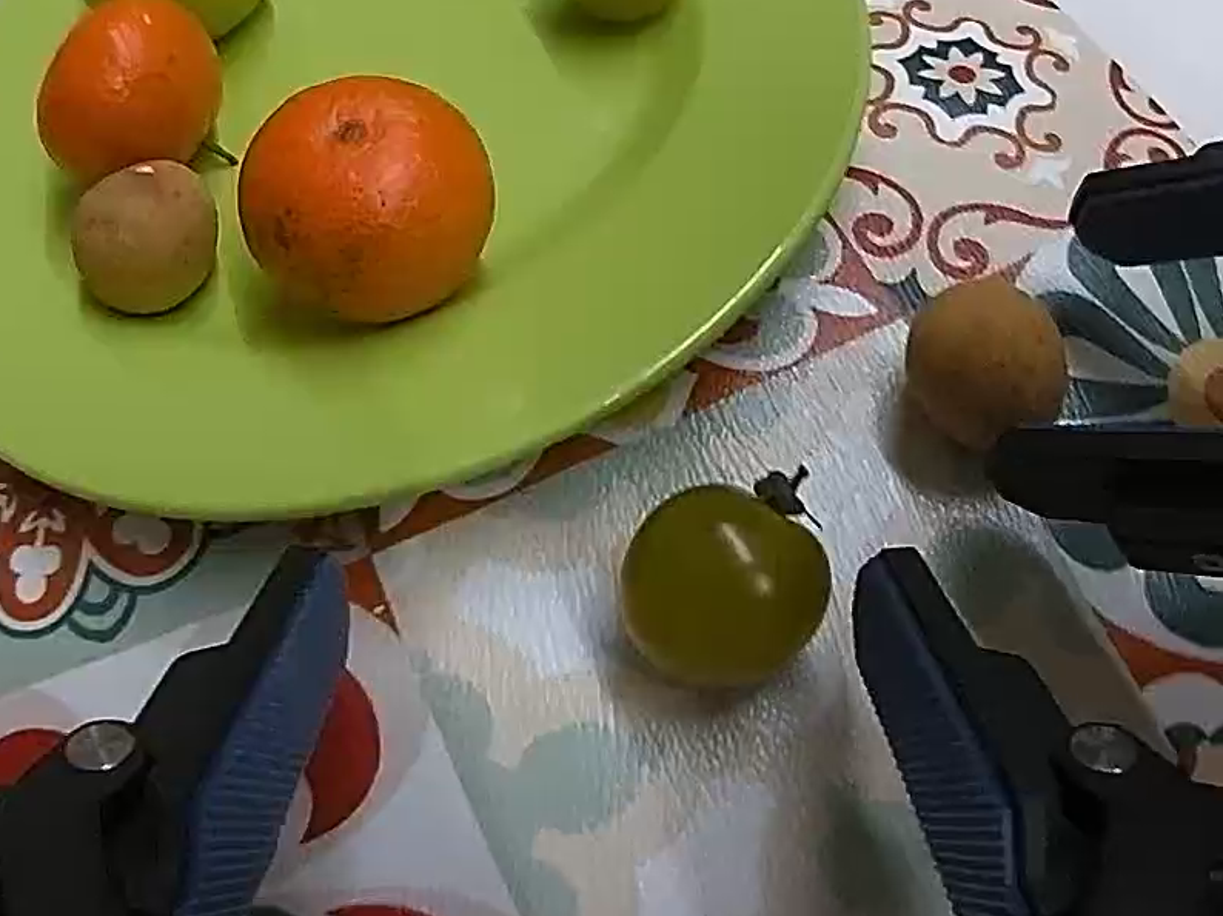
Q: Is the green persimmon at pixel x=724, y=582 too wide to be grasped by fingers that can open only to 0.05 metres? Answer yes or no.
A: No
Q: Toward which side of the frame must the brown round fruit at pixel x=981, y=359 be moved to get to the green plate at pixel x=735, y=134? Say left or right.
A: left
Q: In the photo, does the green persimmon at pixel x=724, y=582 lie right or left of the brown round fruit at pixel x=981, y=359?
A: left
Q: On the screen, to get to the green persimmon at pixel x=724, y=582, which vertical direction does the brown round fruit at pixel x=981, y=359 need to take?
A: down
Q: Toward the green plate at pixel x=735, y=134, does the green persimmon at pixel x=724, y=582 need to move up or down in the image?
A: up
